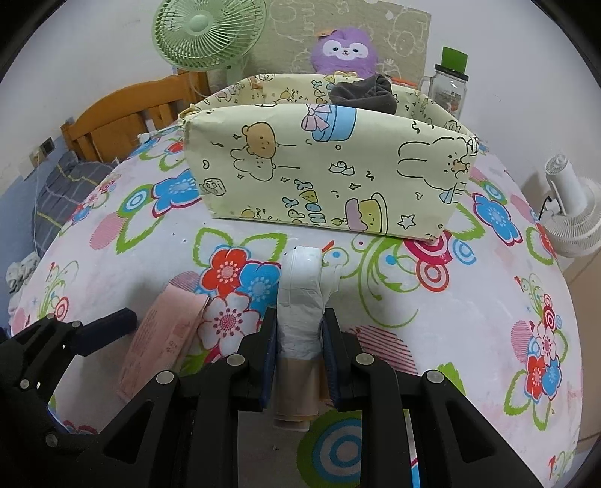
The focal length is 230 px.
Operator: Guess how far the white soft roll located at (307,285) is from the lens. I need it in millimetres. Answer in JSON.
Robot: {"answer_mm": 117}
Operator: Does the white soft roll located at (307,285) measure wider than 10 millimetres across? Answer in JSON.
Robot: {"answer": true}
